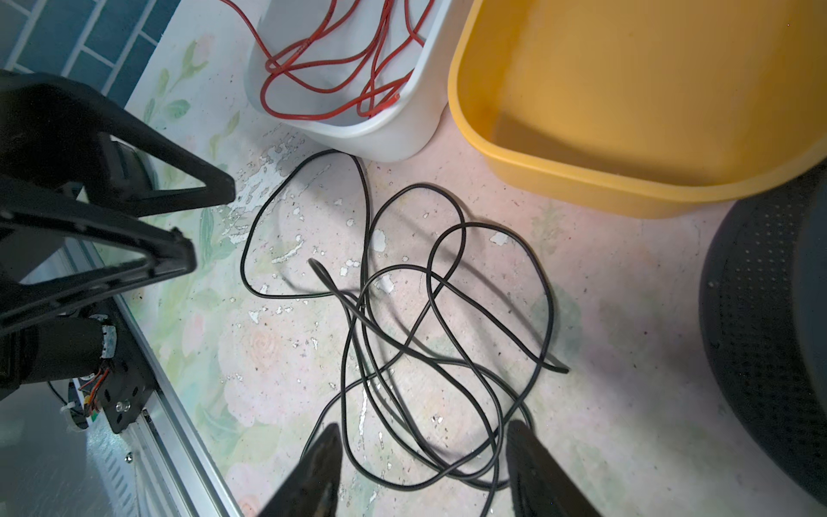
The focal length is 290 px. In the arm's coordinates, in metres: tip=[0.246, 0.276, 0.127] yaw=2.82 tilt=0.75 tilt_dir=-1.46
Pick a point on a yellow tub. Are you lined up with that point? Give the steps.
Yellow tub: at (638, 108)
Where the gripper would land if it went straight down: (478, 383)
Offset right in the image ≈ 0.111 m
Offset up in the image ≈ 0.161 m
Image right, in the arm's axes = (cos(yaw), sin(yaw)) = (cos(2.82), sin(2.82)) = (-0.949, 0.316)
Image up, in the arm's axes = (-sin(yaw), cos(yaw)) = (-0.316, -0.949)
Move = offset right · image right + offset up · image up = 0.111 · (-0.949, 0.316) + 0.161 · (-0.316, -0.949) = (-0.156, -0.118) m
Target = tip + move = (0.246, 0.276) + (-0.156, -0.118) = (0.090, 0.158) m
Length of the move = √((-0.156)² + (-0.118)²) = 0.196 m
Lined up (within 0.02 m)? 0.196 ≥ 0.02, so no
